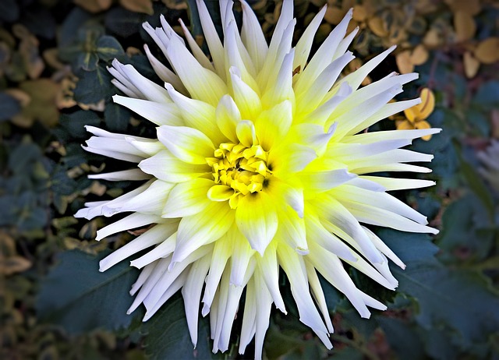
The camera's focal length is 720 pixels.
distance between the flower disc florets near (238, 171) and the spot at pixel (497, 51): 330 millimetres
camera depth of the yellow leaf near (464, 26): 569 millimetres
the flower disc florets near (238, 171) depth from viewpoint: 344 millimetres
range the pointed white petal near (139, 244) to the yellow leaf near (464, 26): 346 millimetres
